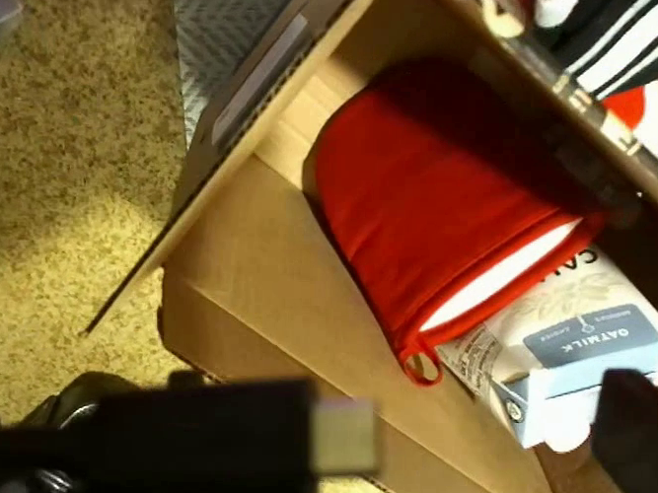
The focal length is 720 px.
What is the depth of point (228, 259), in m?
0.386
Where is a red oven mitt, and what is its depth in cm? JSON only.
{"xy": [462, 215], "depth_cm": 43.8}
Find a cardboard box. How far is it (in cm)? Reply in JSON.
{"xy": [264, 307], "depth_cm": 38.0}
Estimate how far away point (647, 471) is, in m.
0.139
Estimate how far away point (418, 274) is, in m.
0.447
